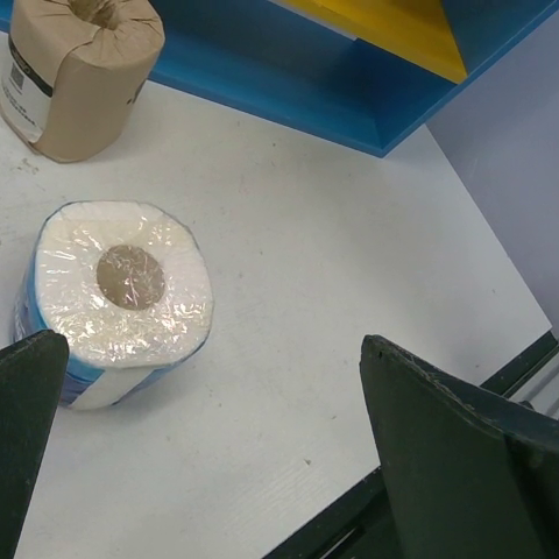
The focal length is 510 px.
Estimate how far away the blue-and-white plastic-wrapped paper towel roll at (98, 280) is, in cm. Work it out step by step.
Physical size ≈ 10.5 cm
Opposite edges: (51, 217), (166, 371)
Size in pixels = √((166 - 51)² + (371 - 217)²) = 192 px
Depth = focal length · physical size / size in pixels = 510 · 10.5 / 192 = 27.9 cm
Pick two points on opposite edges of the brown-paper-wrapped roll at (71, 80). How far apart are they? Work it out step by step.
Physical size ≈ 10.7 cm
Opposite edges: (2, 80), (143, 80)
Size in pixels = 143 - 2 = 141 px
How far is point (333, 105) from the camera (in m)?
0.63
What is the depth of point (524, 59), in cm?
66.8
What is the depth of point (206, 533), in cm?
35.6
